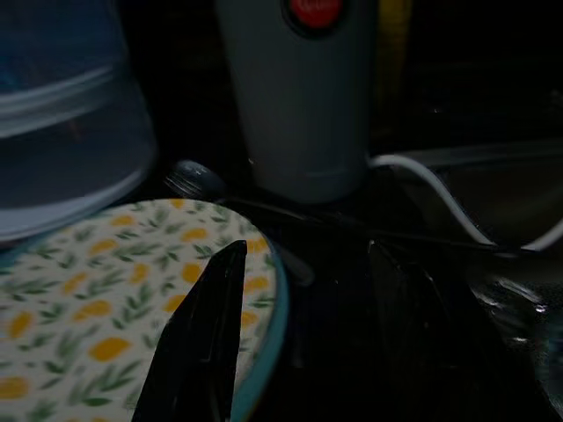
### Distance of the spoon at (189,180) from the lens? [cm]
32.7

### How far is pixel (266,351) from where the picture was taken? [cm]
17.3

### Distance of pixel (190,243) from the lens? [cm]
24.6

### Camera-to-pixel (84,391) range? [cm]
17.0

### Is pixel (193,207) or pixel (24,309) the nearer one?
pixel (24,309)

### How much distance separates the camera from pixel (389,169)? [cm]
35.3

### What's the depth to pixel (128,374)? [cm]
17.2

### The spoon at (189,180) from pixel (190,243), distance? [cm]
9.9

